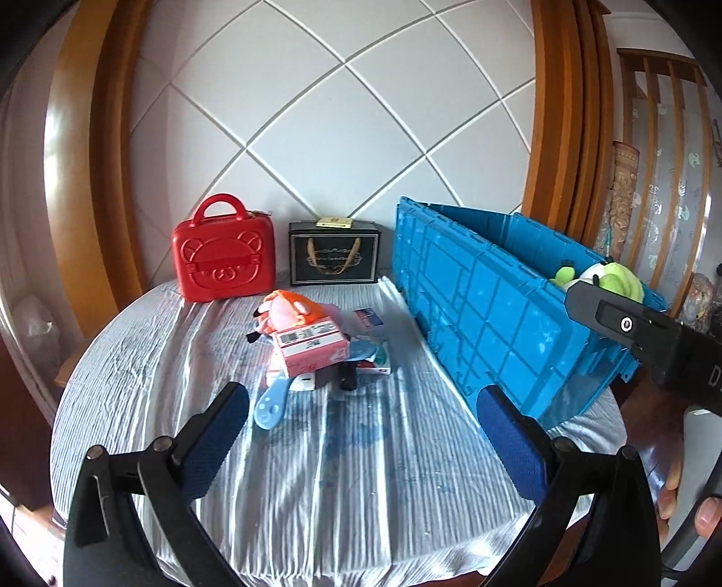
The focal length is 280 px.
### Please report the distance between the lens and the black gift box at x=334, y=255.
83.4 cm

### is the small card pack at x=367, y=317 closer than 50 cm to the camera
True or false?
false

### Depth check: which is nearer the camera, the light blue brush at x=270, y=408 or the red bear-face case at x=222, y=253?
the light blue brush

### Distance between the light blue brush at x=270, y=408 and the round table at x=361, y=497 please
20.0 cm

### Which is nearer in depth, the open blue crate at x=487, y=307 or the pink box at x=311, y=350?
the open blue crate

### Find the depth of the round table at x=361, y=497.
33.0 cm

